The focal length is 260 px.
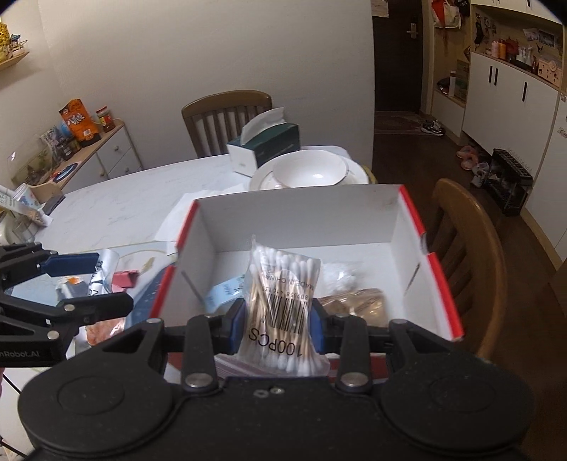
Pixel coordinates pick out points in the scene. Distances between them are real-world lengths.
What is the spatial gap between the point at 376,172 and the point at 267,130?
59.31 inches

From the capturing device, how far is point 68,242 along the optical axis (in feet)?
1.687

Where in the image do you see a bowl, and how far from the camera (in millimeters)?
(308, 170), 425 millimeters

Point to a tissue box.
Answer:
(264, 147)

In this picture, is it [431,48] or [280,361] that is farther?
[431,48]

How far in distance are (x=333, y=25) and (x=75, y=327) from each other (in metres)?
1.279

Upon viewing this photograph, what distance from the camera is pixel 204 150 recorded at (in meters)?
1.285

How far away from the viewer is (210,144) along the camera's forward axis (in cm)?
126.2

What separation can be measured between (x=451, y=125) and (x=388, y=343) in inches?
111.75

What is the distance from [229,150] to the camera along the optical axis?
54.5 centimetres

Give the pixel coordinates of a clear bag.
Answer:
(340, 275)

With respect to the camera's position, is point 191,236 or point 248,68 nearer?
point 191,236

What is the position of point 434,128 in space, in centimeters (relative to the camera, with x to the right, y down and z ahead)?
(157.6, -115.0, 213.8)

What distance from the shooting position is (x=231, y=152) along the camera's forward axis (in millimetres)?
542

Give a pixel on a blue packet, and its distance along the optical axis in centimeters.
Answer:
(222, 293), 31.9 centimeters

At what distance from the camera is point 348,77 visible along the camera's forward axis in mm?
1023

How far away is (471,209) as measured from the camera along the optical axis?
377 millimetres

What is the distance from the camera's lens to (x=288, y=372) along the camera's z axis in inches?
4.91

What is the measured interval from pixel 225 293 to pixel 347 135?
1194 mm

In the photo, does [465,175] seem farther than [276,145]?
Yes

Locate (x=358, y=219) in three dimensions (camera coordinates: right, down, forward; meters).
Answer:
(0.110, -0.032, 0.354)
